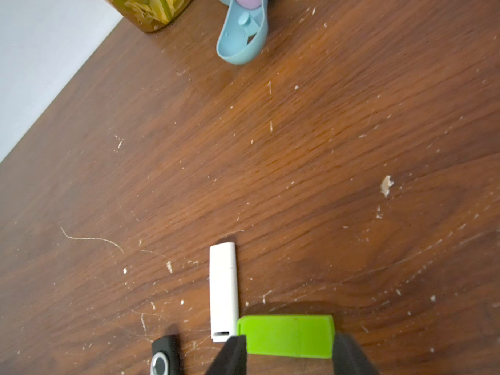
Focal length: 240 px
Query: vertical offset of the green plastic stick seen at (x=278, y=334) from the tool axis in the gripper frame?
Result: down 2.8 cm
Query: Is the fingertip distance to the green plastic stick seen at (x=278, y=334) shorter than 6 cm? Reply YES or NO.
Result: YES
